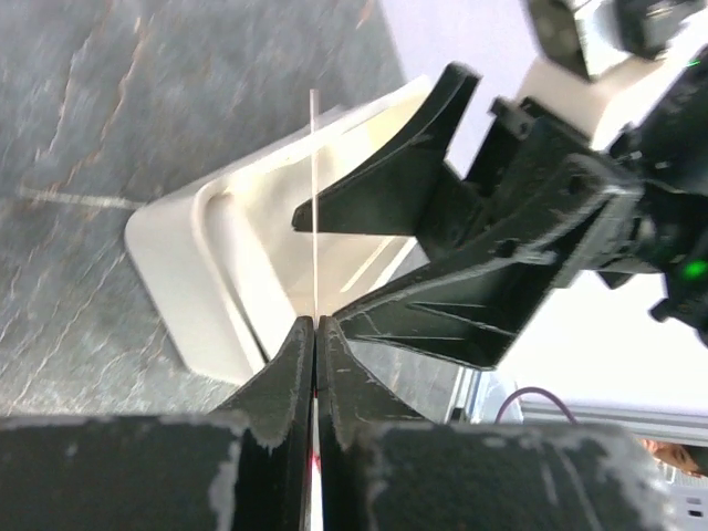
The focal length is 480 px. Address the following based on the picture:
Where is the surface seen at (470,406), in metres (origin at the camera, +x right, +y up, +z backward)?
(0.141, -0.172, -0.591)

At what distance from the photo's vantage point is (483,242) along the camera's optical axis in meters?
0.20

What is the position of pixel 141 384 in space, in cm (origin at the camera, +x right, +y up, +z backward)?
(-9.6, -5.3, -20.8)

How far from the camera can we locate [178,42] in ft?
0.79

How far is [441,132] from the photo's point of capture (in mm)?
260

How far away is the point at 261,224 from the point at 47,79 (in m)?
0.13

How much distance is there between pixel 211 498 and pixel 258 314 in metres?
0.17

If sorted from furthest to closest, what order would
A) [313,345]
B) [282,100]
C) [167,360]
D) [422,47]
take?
[422,47]
[282,100]
[167,360]
[313,345]

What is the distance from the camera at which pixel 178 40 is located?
0.790 feet

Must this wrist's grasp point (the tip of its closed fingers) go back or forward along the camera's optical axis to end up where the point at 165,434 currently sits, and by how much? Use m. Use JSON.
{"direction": "back", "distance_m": 0.116}

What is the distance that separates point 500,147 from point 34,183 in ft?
0.69

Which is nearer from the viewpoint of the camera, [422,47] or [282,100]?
[282,100]

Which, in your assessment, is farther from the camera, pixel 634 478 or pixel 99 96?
pixel 99 96

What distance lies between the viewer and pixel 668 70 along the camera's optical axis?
20.8cm

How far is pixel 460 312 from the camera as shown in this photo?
0.21 metres

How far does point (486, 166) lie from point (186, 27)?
0.571ft

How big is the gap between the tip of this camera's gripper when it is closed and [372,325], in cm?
6.2

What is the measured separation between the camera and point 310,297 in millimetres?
308

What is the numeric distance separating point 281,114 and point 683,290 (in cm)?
25.2

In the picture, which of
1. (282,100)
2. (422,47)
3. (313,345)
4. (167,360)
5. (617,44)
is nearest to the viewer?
(313,345)

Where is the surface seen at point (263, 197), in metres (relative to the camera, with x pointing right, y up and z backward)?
(-0.055, 0.041, -0.287)

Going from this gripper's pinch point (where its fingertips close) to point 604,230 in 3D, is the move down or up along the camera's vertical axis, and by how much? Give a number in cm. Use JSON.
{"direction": "up", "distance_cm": 3.2}

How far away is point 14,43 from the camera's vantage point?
0.17 metres

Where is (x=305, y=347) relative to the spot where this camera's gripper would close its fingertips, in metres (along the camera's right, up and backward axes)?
(0.001, -0.001, 0.035)

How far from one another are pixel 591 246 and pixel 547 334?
576 millimetres

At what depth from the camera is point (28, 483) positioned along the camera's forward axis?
3.0cm

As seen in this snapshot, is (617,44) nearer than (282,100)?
Yes
